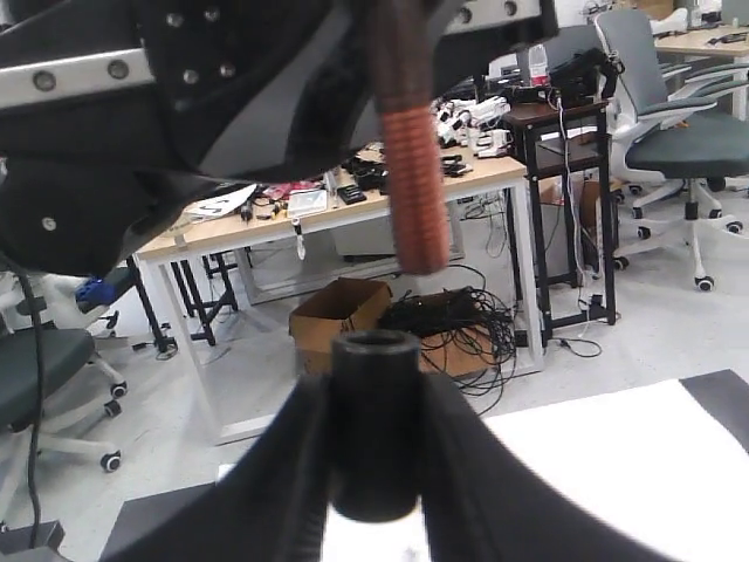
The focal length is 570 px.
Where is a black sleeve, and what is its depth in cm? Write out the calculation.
Location: (376, 420)
Edges: (376, 329), (376, 522)
Span in pixels = 522 - 329 = 193 px
True span ~ 3.5 cm
Distance = focal length * true span / span in pixels = 570 * 3.5 / 193 = 10.3 cm
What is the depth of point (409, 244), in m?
0.12
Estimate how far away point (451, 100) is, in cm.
205.7
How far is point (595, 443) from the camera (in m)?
0.67
